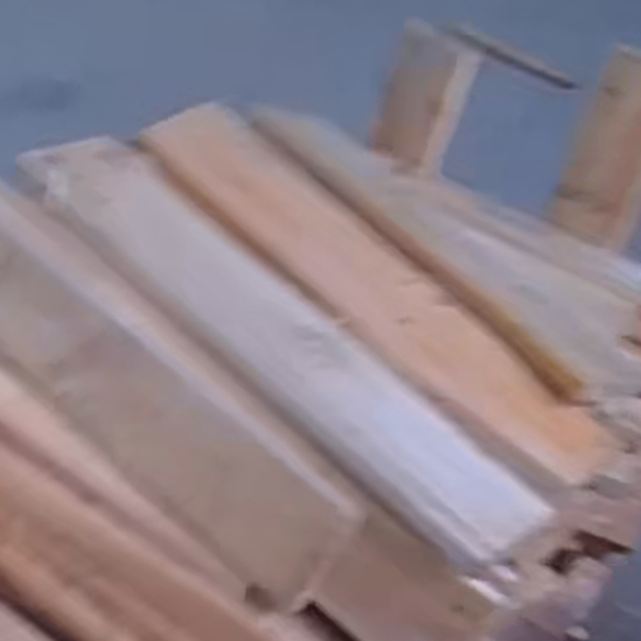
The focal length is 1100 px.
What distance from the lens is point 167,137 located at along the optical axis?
100.1 centimetres

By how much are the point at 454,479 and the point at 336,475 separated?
79mm

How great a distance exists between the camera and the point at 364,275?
0.93 metres

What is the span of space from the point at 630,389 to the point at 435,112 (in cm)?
39.1

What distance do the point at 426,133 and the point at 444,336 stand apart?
34.3 centimetres

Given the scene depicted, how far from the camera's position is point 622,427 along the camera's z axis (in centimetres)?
90.8

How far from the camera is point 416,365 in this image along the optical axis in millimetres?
860

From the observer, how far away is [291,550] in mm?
734

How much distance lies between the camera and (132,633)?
78.1 centimetres

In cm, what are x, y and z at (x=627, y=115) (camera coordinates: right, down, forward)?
(30.0, -19.9, 107.2)

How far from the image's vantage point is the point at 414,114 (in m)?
1.14

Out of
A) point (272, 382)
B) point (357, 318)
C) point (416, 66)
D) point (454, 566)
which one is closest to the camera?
point (454, 566)

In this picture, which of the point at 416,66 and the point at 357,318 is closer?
the point at 357,318

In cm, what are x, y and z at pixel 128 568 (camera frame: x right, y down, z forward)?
(-13.8, 17.9, 78.7)

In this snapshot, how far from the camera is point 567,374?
2.766ft

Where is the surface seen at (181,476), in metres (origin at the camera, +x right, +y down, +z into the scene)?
(-0.098, 0.111, 0.776)

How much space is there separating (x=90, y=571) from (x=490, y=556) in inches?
11.87

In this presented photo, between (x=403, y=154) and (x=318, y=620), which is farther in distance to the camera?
(x=403, y=154)

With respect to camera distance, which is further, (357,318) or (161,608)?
(357,318)

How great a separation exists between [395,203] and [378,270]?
115mm

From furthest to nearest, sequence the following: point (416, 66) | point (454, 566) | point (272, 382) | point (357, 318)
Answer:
point (416, 66) → point (357, 318) → point (272, 382) → point (454, 566)

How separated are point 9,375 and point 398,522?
12.59 inches

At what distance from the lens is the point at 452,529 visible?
0.69 metres
